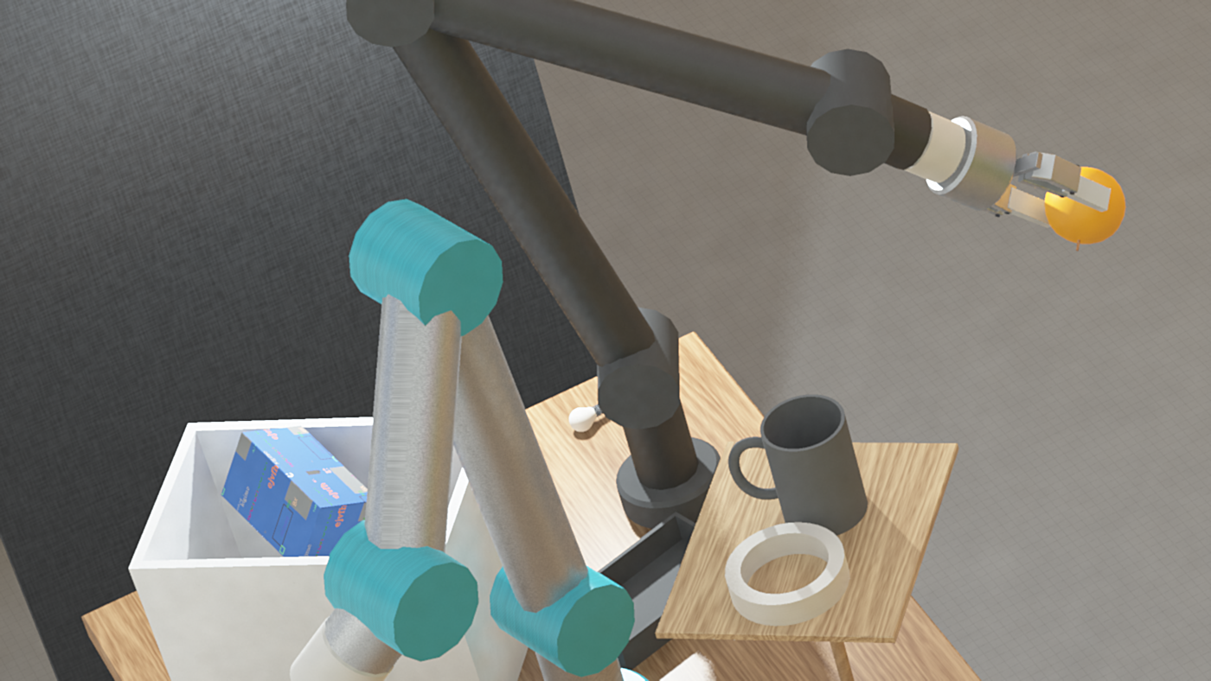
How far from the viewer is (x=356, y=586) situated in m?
4.377

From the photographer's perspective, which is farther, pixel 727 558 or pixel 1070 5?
pixel 1070 5

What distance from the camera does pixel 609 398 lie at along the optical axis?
4924 millimetres

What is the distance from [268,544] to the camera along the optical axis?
5.017 metres

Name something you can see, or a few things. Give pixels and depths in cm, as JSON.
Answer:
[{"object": "box", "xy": [293, 491], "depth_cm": 481.2}]

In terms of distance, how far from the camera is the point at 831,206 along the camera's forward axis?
6.679 metres

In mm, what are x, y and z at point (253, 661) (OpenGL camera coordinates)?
(-322, -294, -4848)

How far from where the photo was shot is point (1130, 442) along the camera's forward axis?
619.6 centimetres

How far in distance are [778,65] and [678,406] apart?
42.3cm

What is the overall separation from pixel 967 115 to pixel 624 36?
2137mm

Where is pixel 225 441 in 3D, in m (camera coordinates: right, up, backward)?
(-0.355, -0.094, -4.940)

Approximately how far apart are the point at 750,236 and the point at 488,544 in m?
1.883

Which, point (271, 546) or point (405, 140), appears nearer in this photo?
point (271, 546)

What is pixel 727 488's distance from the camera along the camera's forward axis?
15.029ft

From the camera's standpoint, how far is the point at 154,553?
15.863ft

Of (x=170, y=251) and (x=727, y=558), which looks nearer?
(x=727, y=558)

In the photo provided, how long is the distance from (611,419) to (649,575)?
153mm

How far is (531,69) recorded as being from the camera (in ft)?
17.889
